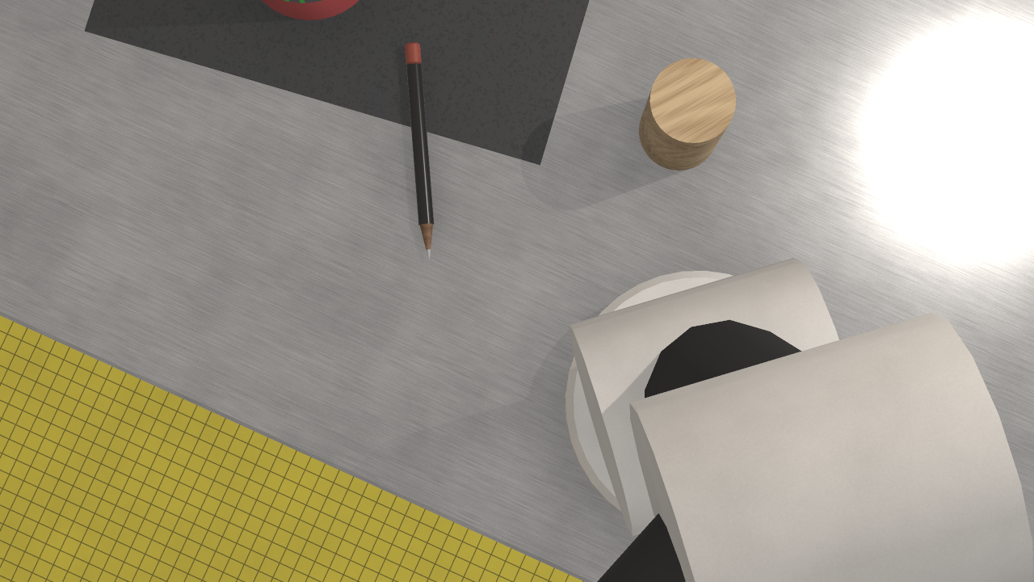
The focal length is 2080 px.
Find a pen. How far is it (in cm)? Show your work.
Location: (419, 142)
Endpoints: (412, 42), (428, 257)
Apparent size = sqrt((428 - 412)**2 + (257 - 42)**2) = 216 px
Physical size ~ 11.7 cm
Depth = focal length * physical size / apparent size = 2080 * 11.7 / 216 = 112.7 cm
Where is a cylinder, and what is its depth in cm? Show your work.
Location: (687, 113)
Endpoints: (649, 95), (723, 133)
Apparent size = sqrt((723 - 649)**2 + (133 - 95)**2) = 83 px
Physical size ~ 4.2 cm
Depth = focal length * physical size / apparent size = 2080 * 4.2 / 83 = 105.3 cm
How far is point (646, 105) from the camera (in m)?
1.071
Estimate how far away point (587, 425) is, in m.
1.081
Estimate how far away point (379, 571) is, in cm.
180.4
